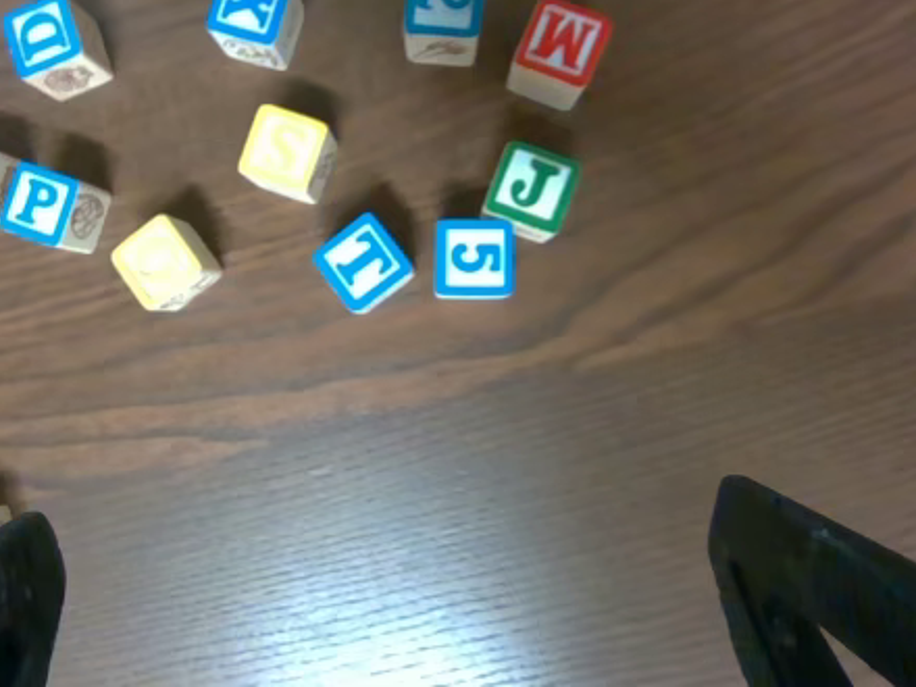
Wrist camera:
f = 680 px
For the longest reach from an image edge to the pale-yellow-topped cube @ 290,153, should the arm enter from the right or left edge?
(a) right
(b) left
(a)

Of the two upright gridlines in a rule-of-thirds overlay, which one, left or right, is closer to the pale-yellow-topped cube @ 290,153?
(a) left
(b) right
(a)

